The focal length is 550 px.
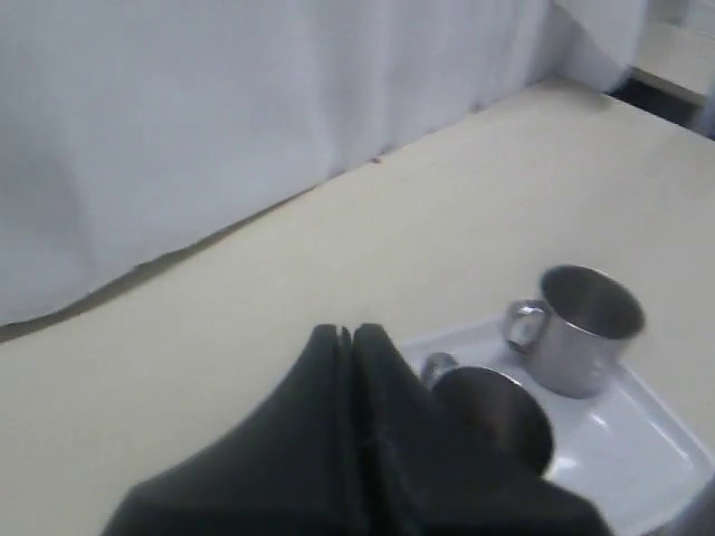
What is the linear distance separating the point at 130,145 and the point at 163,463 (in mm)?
238

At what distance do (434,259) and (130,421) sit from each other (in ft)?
1.08

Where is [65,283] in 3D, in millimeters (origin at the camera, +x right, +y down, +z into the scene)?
(-235, 32, 450)

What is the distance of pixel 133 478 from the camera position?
365mm

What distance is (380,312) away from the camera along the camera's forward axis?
1.691 ft

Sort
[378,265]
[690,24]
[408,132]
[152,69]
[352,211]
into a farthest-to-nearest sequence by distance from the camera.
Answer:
[690,24] → [408,132] → [352,211] → [378,265] → [152,69]

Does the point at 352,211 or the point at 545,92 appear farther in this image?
the point at 545,92

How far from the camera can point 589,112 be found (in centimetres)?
96.6

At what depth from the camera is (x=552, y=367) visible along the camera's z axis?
1.494 feet

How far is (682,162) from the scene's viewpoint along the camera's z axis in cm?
86.2

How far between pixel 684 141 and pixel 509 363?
2.177ft

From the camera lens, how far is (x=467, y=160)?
769 mm

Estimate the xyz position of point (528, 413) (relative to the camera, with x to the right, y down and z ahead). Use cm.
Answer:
(11.7, 11.5, 37.4)

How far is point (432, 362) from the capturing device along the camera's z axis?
47.3 cm

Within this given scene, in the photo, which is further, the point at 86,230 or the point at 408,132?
the point at 408,132

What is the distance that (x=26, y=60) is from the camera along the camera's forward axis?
0.35m

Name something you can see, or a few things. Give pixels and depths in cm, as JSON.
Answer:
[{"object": "tray", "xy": [631, 438], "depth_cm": 44.6}]

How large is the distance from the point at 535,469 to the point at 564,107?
0.77 metres
